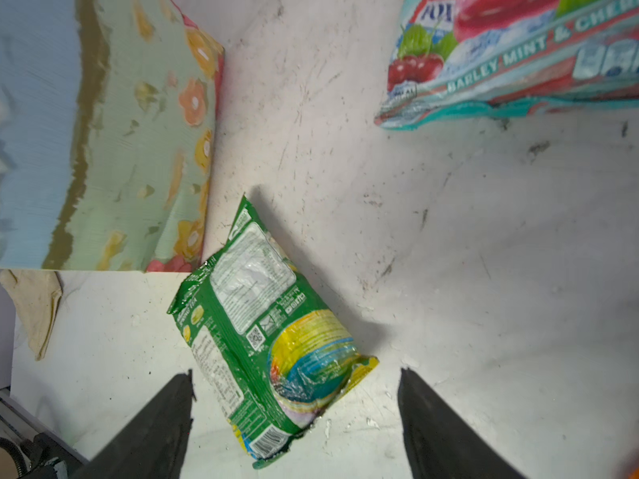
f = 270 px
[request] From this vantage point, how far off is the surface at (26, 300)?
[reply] 417 mm
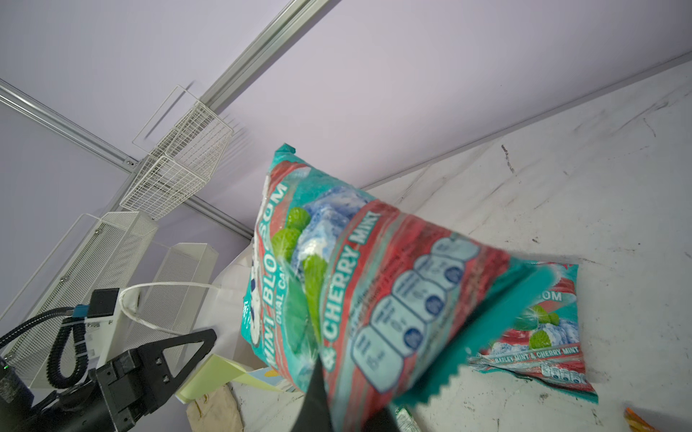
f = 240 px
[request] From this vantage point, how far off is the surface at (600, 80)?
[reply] 430 mm
